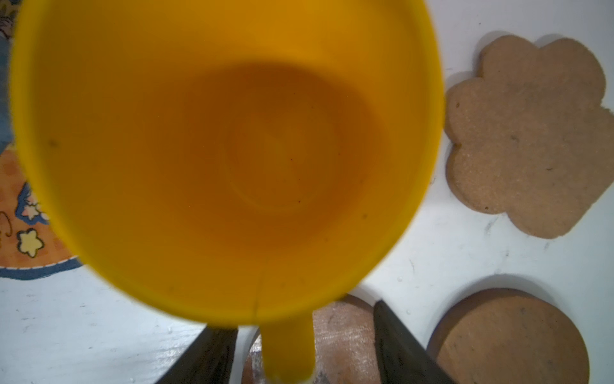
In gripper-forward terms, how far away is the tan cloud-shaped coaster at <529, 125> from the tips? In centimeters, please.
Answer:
approx. 8.1 centimeters
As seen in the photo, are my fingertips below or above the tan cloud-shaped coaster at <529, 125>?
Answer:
below
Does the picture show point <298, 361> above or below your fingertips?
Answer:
below
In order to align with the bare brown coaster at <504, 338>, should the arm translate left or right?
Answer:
right
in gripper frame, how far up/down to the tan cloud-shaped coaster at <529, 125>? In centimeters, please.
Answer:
6.0 centimeters up
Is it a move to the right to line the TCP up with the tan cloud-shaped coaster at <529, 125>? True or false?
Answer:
true
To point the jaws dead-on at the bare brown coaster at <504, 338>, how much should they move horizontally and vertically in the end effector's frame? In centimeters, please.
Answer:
13.2 centimeters right and 5.9 centimeters down
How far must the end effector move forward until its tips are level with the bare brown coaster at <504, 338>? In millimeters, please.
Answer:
approx. 26 millimeters
